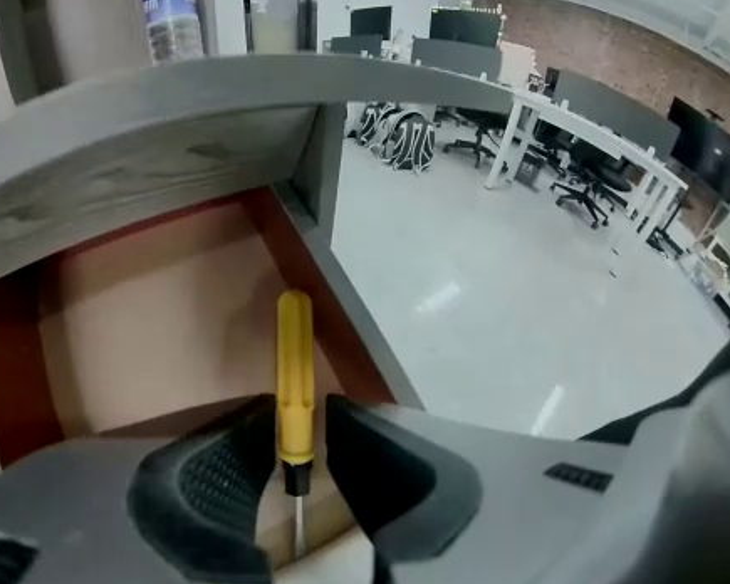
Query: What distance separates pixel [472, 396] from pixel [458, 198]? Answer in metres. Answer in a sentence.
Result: The distance of pixel [472, 396] from pixel [458, 198] is about 1.39 meters.
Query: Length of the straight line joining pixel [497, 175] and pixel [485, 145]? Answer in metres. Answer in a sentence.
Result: From pixel [497, 175] to pixel [485, 145] it is 0.95 meters.
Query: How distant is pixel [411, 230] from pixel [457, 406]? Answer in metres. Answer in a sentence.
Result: A string stretched from pixel [457, 406] to pixel [411, 230] would measure 0.93 meters.
